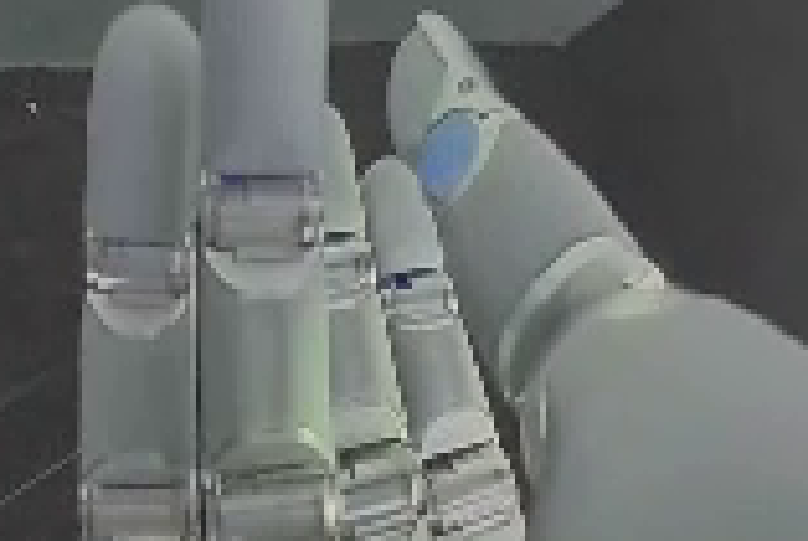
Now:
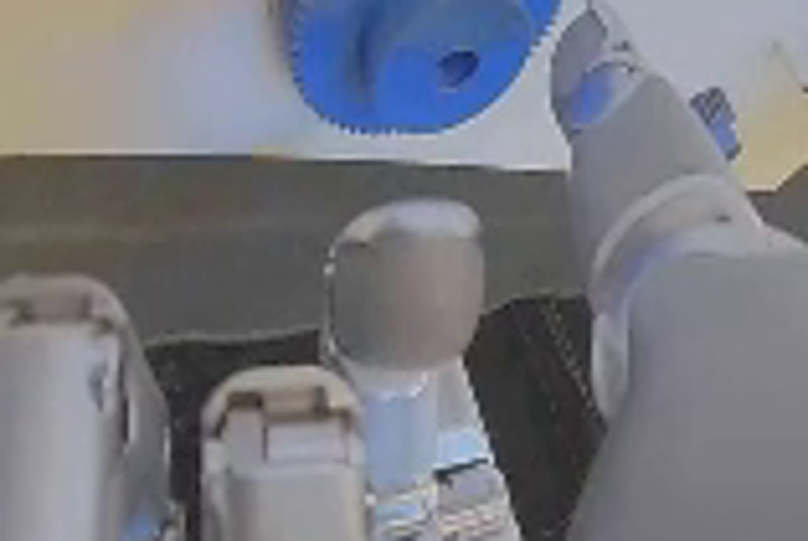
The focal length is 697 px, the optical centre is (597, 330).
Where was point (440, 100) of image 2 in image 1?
out of view
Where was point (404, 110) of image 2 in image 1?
out of view
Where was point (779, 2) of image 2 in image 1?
out of view
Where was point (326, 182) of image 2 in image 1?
out of view
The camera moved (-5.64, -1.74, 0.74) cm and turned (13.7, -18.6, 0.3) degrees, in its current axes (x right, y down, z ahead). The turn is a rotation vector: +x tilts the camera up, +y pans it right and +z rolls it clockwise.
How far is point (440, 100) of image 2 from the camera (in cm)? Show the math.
Same point in image 1: out of view, so can't triangulate
Estimated depth ≈ 13.7 cm
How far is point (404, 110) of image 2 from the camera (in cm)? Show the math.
Same point in image 1: out of view, so can't triangulate
Estimated depth ≈ 13.3 cm
